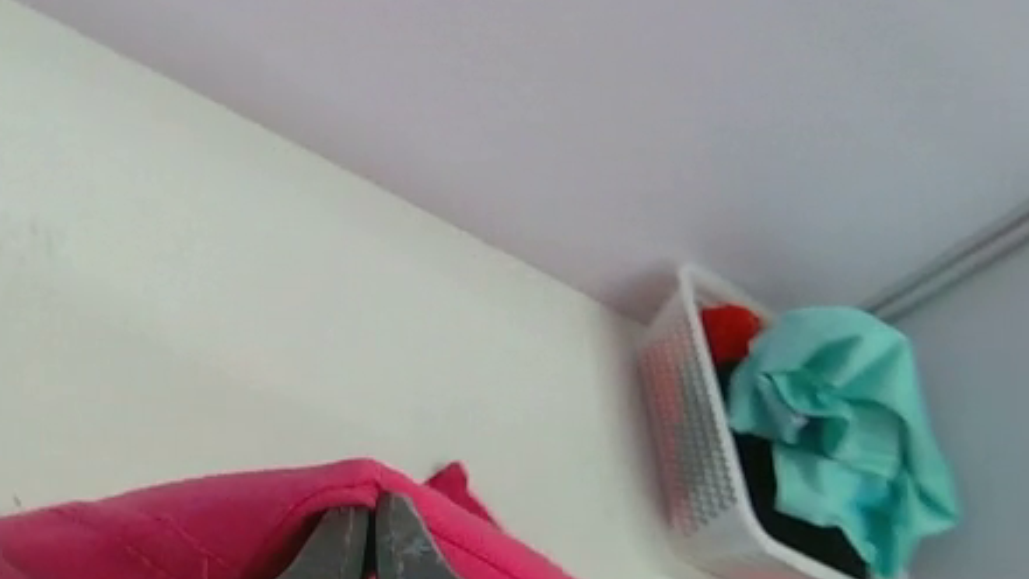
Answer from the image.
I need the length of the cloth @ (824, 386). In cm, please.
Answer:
Taking its longest dimension, the cloth @ (824, 386) measures about 25.5 cm.
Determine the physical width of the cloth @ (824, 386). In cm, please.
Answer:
The width of the cloth @ (824, 386) is 14.9 cm.
